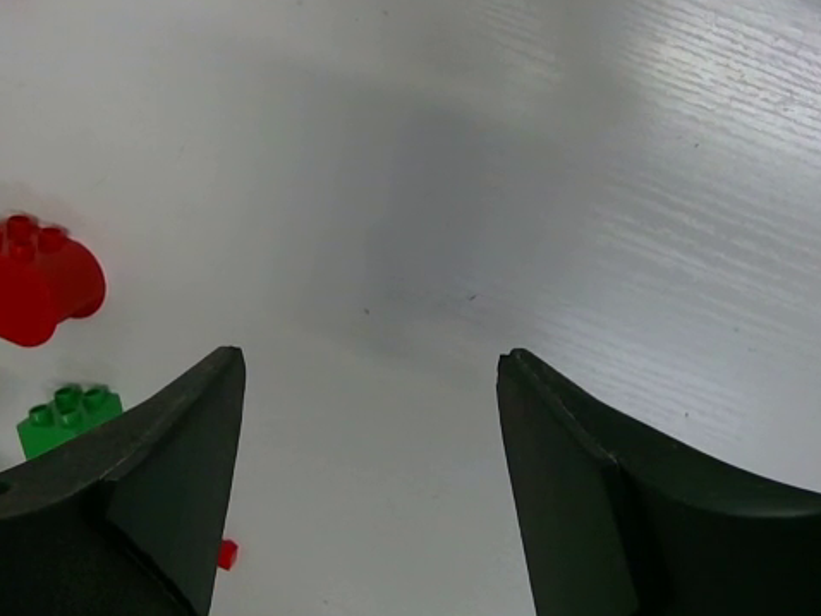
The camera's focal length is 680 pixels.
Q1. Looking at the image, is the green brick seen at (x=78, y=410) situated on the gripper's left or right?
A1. left

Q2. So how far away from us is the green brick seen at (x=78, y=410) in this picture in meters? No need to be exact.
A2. approximately 0.30 m

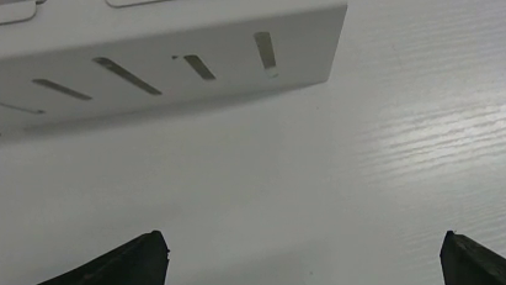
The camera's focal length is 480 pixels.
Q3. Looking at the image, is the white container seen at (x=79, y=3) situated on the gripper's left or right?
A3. left

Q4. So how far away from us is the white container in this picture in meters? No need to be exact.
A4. approximately 0.16 m

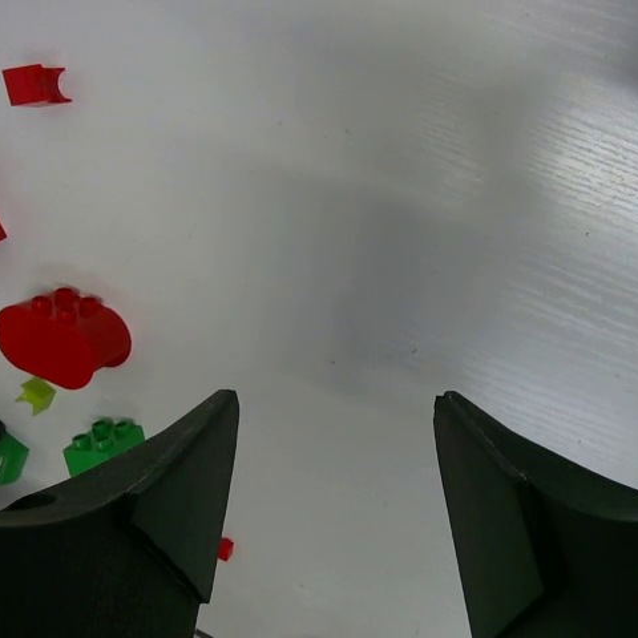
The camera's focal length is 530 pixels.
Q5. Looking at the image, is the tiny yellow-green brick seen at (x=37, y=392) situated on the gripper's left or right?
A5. left

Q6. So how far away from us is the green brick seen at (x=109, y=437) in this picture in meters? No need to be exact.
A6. approximately 0.30 m

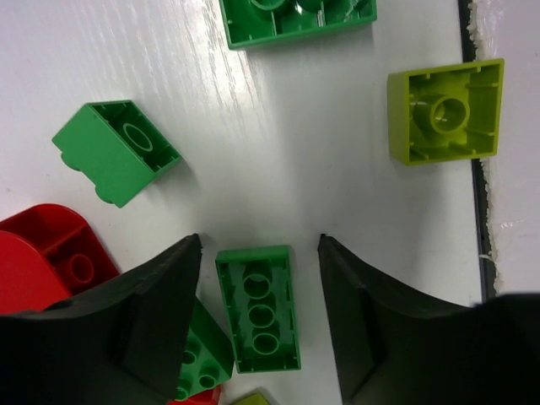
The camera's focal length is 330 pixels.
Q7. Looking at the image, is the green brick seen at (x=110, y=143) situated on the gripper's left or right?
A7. left

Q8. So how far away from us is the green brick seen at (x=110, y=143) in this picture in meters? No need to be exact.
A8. approximately 0.11 m

